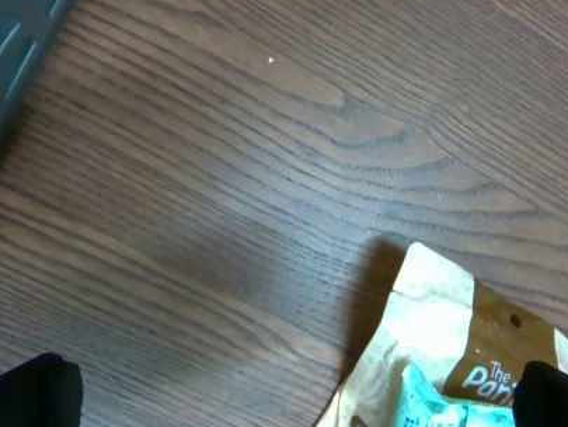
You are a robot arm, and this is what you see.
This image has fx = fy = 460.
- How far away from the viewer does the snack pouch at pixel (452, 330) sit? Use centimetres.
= 21.8
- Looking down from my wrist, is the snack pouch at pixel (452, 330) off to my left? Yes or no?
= no
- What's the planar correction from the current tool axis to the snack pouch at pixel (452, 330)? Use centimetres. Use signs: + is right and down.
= (7.7, 7.1)
